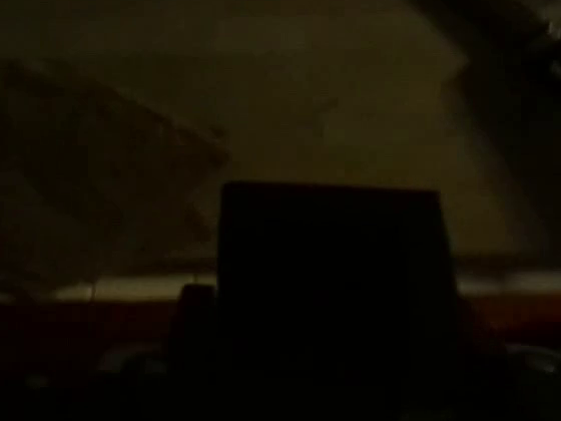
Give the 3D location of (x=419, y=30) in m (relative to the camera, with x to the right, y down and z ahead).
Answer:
(0.070, -0.093, 0.402)

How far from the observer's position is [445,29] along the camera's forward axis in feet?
1.32

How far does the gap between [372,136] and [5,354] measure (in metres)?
0.25

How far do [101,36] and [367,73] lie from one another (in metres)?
0.15

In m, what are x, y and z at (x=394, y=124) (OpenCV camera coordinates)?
(0.065, -0.050, 0.451)

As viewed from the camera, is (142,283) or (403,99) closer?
(403,99)

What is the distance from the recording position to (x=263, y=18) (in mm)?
386

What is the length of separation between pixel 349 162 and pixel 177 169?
0.11m

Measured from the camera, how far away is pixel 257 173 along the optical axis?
47.0cm

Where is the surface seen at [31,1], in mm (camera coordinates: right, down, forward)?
(-126, -106, 364)

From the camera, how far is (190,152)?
45.1 cm

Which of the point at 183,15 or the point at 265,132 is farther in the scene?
the point at 265,132

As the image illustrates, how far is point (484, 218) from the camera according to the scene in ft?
1.72

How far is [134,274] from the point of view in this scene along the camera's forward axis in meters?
0.54

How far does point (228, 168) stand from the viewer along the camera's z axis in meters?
0.46

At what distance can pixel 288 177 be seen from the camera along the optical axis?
475mm

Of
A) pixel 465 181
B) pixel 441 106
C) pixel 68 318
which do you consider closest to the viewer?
pixel 68 318

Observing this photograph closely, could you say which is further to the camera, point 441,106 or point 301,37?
point 441,106

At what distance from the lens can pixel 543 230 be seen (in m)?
0.54

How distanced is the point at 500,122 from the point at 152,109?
204mm

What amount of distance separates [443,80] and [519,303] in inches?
5.07

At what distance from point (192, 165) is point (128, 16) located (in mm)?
112

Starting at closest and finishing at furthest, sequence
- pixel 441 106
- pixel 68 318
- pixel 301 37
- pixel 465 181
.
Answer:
pixel 68 318 → pixel 301 37 → pixel 441 106 → pixel 465 181
